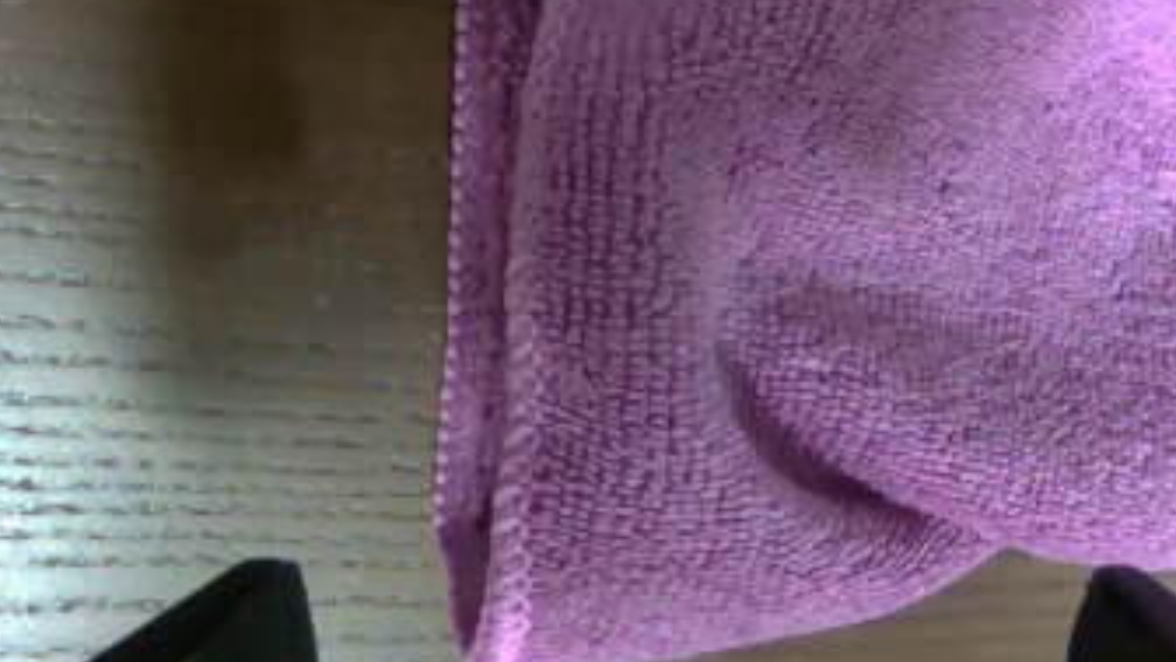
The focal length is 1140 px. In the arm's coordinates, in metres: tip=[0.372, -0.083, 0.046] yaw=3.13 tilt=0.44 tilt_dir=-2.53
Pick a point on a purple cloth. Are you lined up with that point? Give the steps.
Purple cloth: at (1128, 36)
Where the gripper would land: (600, 519)
Offset right in the picture: about 0.075 m
Offset up in the picture: about 0.047 m
Picture right, in the arm's axes = (cos(yaw), sin(yaw)) = (cos(3.13), sin(3.13)) = (-1.000, 0.012)
Picture up, in the arm's axes = (-sin(yaw), cos(yaw)) = (-0.012, -1.000)
Move = offset right * picture right + offset up * picture up = 0.075 * (-1.000, 0.012) + 0.047 * (-0.012, -1.000) = (-0.076, -0.046) m
New position = tip + move = (0.372, -0.083) + (-0.076, -0.046) = (0.296, -0.129) m
Distance to move = sqrt((-0.076)^2 + (-0.046)^2) = 0.089 m
Lined up (within 0.02 m)? 0.089 >= 0.02, so no
